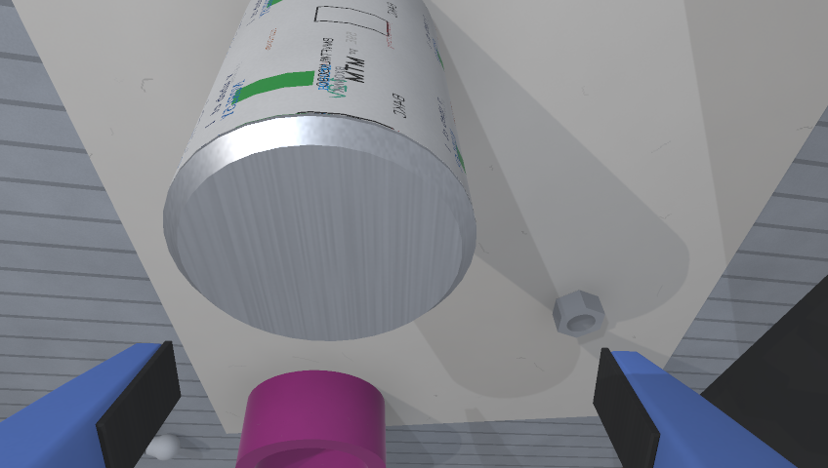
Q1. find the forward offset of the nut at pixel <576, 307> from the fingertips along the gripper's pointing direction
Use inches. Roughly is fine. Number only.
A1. 7

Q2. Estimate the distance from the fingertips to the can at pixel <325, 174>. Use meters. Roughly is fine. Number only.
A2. 0.05

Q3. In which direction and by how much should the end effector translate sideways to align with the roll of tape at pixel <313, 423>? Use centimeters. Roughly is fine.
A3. left: 6

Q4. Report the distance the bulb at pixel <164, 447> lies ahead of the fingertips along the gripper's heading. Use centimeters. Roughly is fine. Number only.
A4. 21

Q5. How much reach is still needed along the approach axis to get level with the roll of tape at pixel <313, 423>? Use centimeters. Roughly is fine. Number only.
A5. 17

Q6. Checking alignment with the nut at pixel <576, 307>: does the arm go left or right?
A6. right

